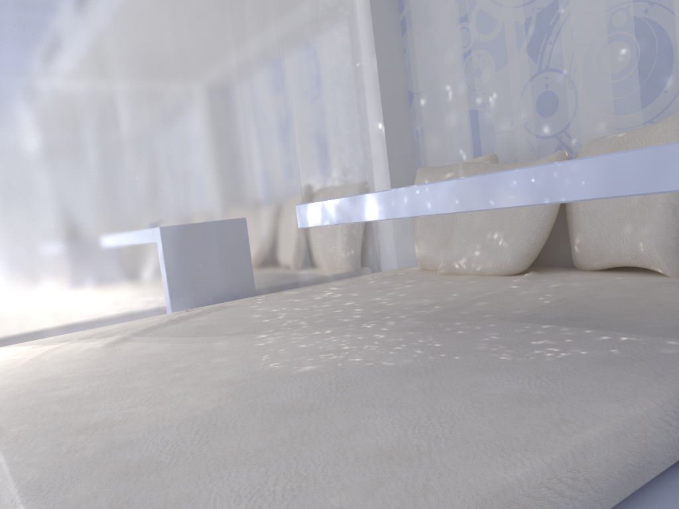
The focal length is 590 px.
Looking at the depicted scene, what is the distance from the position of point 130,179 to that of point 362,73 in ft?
4.45

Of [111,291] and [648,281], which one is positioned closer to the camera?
[648,281]

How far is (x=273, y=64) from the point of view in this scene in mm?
2823

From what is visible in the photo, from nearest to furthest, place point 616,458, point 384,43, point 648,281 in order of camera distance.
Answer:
point 616,458 → point 648,281 → point 384,43

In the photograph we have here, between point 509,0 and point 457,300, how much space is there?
1.55 meters

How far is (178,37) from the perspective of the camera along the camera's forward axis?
2548 millimetres

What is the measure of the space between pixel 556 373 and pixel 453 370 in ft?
0.57

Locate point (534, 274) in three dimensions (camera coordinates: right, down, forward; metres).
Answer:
(0.71, 0.07, 2.14)

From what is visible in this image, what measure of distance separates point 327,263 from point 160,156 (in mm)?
965

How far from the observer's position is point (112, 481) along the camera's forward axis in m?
0.76

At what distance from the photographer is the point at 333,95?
9.91 ft

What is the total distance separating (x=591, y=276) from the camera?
1912 mm

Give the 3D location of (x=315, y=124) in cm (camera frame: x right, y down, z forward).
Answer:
(-12, -65, 293)

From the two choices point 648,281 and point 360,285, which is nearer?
point 648,281

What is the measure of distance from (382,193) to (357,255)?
1.83m

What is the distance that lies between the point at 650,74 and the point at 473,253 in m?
0.91

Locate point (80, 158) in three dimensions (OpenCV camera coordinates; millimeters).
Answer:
(-1021, -378, 2319)

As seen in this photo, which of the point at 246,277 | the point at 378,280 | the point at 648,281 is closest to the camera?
the point at 648,281

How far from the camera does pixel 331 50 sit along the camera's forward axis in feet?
9.89

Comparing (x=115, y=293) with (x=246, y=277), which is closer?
(x=115, y=293)

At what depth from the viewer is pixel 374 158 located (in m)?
3.20

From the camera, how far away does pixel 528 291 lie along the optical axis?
5.85ft

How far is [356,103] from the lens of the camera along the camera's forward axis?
309 cm
